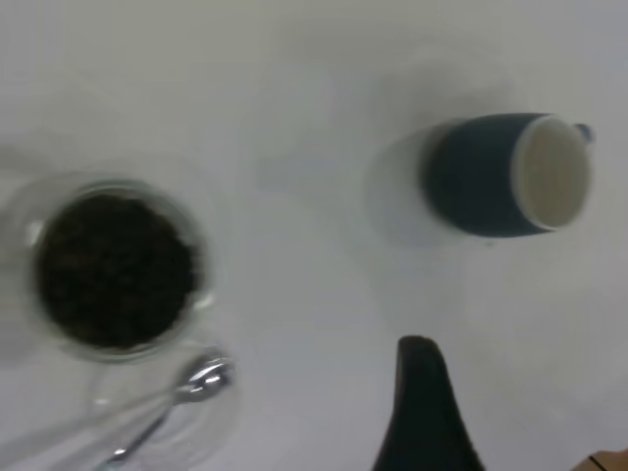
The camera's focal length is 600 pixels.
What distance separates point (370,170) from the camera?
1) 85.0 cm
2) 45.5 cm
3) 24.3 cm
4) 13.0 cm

2

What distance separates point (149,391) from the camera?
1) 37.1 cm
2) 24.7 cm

1

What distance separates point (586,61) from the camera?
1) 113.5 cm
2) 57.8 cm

2

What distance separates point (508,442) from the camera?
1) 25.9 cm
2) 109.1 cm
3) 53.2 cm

3

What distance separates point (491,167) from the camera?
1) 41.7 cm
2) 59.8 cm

1

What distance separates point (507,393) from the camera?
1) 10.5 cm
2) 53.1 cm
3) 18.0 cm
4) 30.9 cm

2

